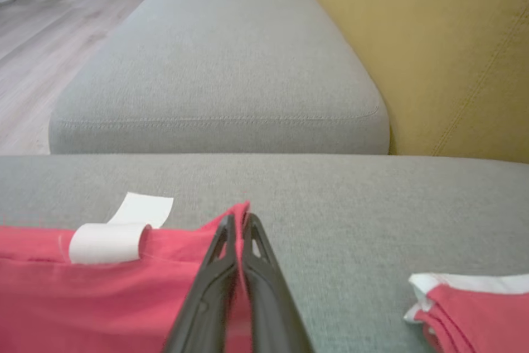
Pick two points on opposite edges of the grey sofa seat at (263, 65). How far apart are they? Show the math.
Actual span ≈ 49.2 cm
Edge pixels: (85, 65), (362, 66)
Span in pixels = √((362 − 85)² + (66 − 65)²) = 277 px
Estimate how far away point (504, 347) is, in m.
0.115
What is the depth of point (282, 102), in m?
0.398
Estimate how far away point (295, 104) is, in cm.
39.7
